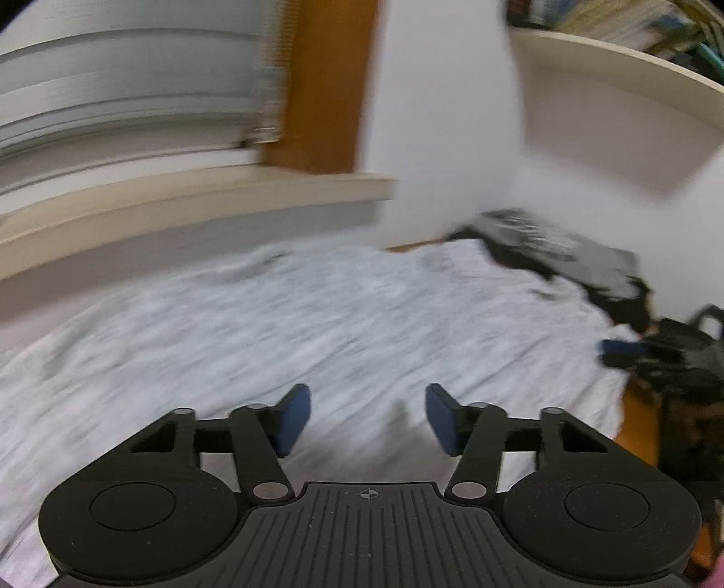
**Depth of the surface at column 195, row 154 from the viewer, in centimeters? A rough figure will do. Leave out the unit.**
32

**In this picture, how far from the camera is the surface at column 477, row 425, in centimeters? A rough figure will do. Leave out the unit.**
9

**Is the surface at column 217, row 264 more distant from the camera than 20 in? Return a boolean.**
False

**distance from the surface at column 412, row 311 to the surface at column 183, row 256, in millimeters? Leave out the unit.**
224

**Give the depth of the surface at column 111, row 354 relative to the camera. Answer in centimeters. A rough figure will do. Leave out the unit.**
19

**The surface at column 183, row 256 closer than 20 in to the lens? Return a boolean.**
True

